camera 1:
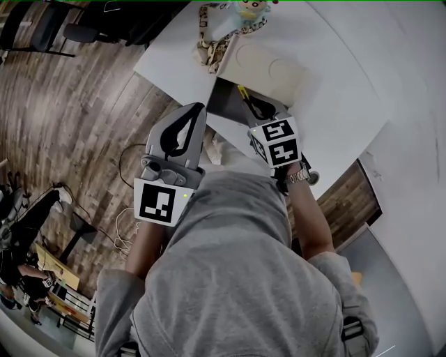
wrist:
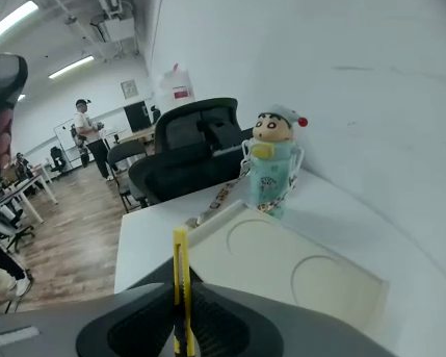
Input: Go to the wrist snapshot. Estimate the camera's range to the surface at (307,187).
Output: 44.2cm
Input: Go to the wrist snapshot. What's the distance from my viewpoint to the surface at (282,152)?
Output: 25.8cm
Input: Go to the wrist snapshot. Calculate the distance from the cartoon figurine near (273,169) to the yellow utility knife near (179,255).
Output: 21.3cm
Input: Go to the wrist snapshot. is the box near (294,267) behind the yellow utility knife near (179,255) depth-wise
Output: yes
